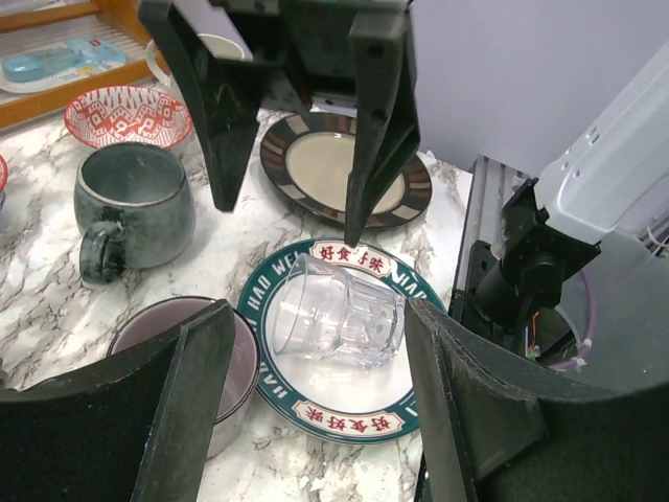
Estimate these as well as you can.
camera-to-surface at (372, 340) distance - 349 mm
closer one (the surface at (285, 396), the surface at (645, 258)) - The surface at (285, 396)
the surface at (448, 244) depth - 512 mm
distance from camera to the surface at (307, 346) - 344 mm
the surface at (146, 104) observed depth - 464 mm
